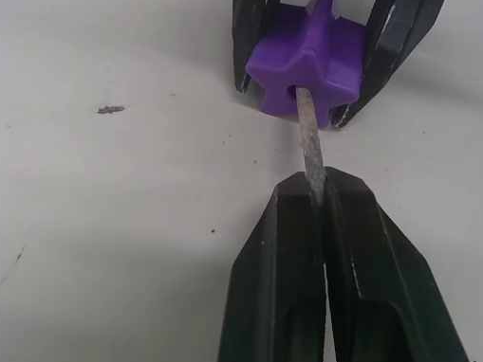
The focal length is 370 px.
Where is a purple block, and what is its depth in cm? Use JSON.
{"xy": [310, 48], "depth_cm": 10.1}
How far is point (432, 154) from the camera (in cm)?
12.5
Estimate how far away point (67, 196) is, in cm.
10.0
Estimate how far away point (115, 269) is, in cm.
9.0
